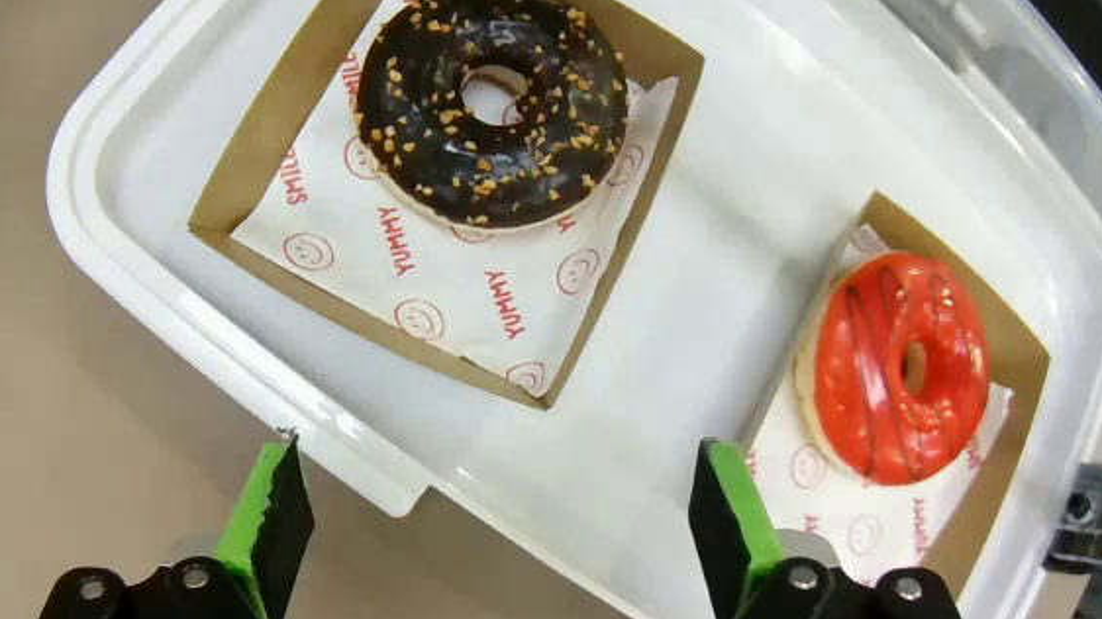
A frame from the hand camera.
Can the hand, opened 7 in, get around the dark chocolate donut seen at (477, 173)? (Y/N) Y
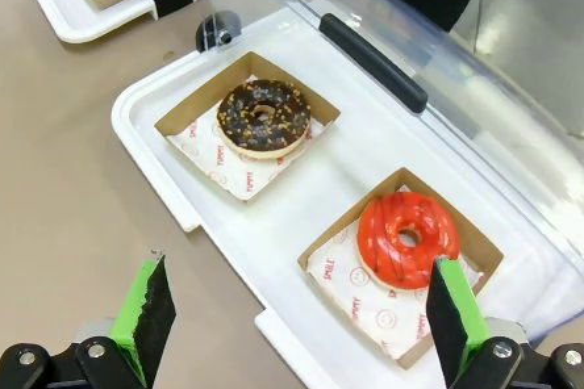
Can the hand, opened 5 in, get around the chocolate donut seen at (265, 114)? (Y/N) Y
